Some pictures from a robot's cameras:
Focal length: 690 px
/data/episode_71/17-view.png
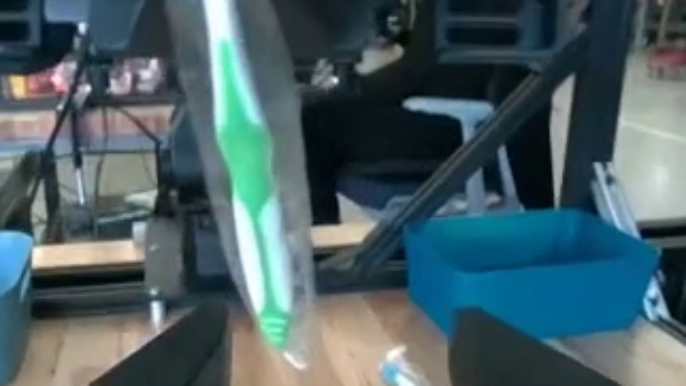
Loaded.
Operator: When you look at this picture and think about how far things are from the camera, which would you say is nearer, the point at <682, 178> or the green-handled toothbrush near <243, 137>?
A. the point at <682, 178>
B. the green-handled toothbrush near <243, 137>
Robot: B.
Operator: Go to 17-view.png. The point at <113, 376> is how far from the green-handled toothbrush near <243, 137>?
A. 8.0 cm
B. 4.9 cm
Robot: A.
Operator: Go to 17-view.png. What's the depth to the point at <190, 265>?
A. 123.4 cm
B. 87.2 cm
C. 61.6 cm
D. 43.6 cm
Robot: C.
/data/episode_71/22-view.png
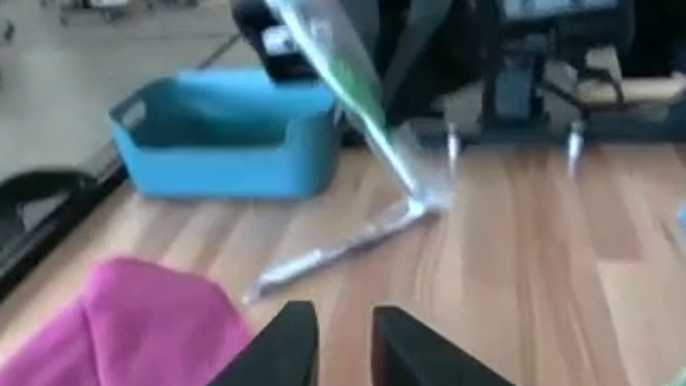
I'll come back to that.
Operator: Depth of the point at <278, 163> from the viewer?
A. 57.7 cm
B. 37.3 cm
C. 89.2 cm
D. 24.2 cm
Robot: A.
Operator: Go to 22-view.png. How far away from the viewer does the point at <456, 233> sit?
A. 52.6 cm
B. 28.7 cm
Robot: A.
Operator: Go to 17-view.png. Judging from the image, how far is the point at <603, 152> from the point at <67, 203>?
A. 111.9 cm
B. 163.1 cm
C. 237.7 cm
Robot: B.
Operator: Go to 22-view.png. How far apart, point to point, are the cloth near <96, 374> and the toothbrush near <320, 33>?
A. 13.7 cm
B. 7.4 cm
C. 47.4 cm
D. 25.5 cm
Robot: D.
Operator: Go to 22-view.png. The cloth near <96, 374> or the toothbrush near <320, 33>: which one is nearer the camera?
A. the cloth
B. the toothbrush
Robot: B.
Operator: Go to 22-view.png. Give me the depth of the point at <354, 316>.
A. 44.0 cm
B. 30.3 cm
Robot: A.
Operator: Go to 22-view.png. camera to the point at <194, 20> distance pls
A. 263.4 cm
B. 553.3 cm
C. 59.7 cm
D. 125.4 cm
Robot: B.
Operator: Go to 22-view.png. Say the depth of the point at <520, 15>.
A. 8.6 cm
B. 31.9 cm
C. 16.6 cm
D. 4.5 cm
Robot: B.
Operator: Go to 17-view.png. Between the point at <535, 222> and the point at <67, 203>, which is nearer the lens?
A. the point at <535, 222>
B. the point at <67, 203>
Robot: A.
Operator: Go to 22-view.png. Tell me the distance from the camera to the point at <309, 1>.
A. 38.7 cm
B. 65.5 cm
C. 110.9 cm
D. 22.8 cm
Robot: D.
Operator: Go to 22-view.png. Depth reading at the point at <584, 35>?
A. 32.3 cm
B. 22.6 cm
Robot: A.
